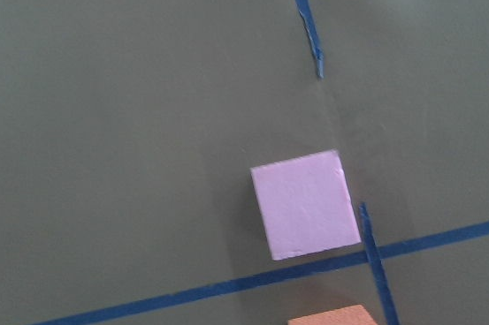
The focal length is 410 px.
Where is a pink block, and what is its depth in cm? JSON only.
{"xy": [303, 195], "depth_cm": 30.8}
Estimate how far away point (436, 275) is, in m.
0.345
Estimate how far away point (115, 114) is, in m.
0.398
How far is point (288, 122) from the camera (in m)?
0.377
